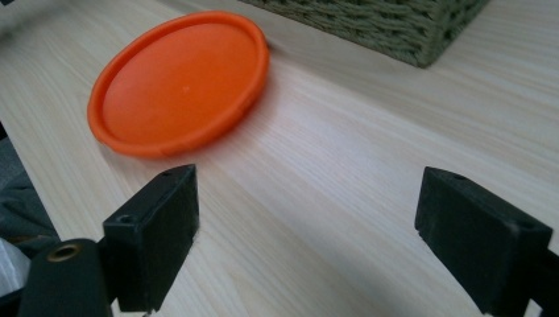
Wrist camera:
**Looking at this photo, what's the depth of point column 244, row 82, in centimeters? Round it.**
22

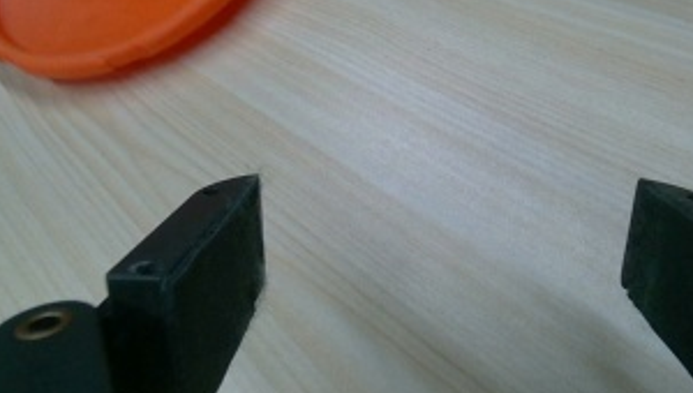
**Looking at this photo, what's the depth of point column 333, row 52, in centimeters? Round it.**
19

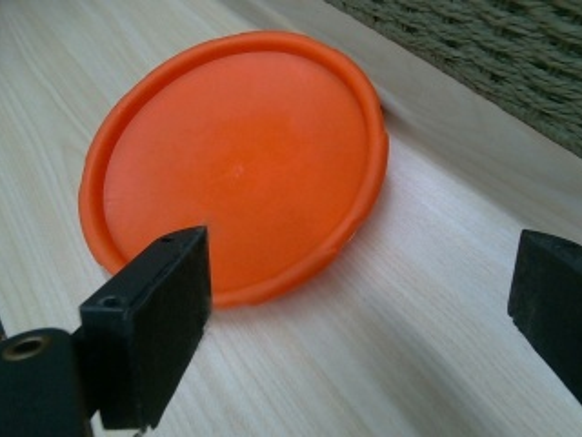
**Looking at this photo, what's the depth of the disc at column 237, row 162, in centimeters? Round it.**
20

